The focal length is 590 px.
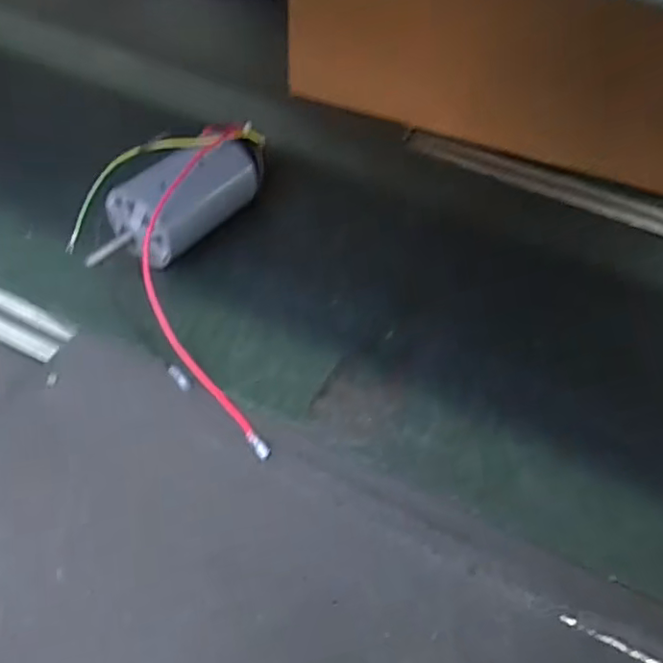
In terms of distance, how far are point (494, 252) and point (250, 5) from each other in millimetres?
520

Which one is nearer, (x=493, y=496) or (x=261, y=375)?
(x=493, y=496)

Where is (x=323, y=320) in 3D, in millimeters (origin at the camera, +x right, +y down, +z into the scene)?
(-8, -10, 557)

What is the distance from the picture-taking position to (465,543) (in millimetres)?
433

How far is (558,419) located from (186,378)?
32.0 cm

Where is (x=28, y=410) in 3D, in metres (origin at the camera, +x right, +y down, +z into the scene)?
(-0.242, 0.063, 0.470)

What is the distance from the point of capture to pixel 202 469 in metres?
0.45

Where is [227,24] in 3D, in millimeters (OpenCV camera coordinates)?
(-145, -428, 819)

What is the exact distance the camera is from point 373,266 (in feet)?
1.98

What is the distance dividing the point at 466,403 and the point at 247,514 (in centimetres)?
20.8

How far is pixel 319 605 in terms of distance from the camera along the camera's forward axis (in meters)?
0.40

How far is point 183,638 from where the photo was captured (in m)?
0.39

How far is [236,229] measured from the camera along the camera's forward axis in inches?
24.38

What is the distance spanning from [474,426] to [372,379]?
94 millimetres

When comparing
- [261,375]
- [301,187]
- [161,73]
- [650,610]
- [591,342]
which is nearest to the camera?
[650,610]

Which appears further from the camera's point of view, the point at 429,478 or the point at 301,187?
the point at 301,187

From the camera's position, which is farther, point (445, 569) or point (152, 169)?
point (152, 169)

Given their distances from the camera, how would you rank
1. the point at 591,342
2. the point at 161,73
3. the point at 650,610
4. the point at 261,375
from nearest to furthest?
the point at 650,610, the point at 261,375, the point at 591,342, the point at 161,73

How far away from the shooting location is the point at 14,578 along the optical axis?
15.61 inches

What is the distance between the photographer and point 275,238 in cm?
62.2

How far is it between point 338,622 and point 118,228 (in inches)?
15.22

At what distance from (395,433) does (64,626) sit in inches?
10.57

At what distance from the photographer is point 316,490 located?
1.462ft
